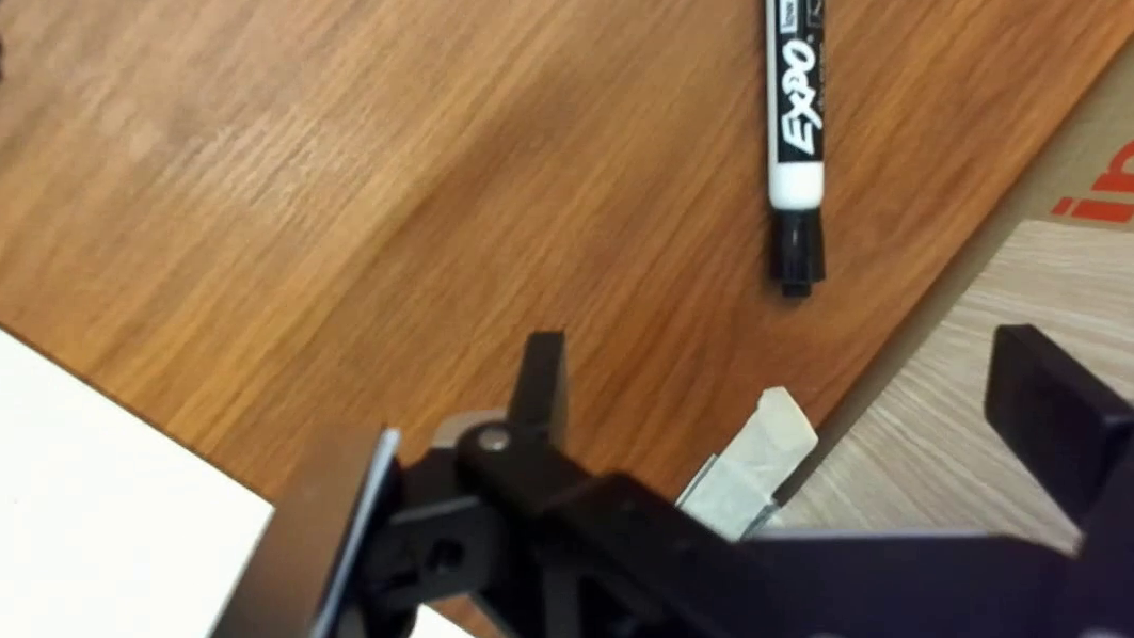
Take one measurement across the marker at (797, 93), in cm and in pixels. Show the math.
Real size ≈ 1.7 cm
Endpoints: (768, 93), (824, 93)
Apparent size = 824 - 768 = 56 px
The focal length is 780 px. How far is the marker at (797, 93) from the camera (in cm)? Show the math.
Distance from the camera = focal length * real size / apparent size = 780 * 1.7 / 56 = 23.7 cm
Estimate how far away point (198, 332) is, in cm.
23.1
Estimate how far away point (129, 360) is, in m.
0.229
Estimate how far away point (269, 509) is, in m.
0.240
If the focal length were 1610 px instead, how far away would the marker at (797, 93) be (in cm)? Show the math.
Distance from the camera = focal length * real size / apparent size = 1610 * 1.7 / 56 = 48.9 cm
